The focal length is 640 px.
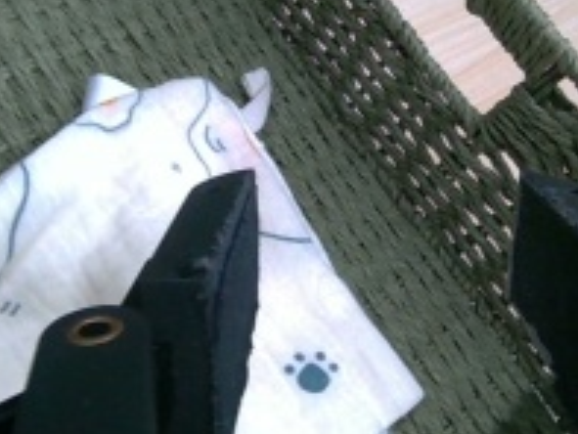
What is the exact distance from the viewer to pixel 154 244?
217 mm

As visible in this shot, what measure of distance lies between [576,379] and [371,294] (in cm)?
17.3

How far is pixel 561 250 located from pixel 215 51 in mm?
217

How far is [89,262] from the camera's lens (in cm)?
20.8

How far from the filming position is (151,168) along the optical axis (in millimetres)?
223

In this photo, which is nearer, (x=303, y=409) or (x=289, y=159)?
(x=303, y=409)

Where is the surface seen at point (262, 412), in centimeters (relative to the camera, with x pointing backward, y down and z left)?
(-20.8, 6.2, 0.8)

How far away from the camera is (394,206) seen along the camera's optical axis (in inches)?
10.73

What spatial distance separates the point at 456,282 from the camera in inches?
10.53

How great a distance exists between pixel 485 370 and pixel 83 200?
6.61 inches

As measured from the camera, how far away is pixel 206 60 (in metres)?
0.273

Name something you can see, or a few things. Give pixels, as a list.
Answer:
- folded cloth (136, 256)

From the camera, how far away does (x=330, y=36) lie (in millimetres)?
258

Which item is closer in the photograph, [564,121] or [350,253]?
[564,121]

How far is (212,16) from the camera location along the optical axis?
0.924ft

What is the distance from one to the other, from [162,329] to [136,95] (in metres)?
0.173

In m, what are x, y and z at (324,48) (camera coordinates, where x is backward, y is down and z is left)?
(-0.266, -0.072, -0.015)

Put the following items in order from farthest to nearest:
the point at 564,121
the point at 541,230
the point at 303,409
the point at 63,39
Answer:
the point at 63,39, the point at 303,409, the point at 564,121, the point at 541,230
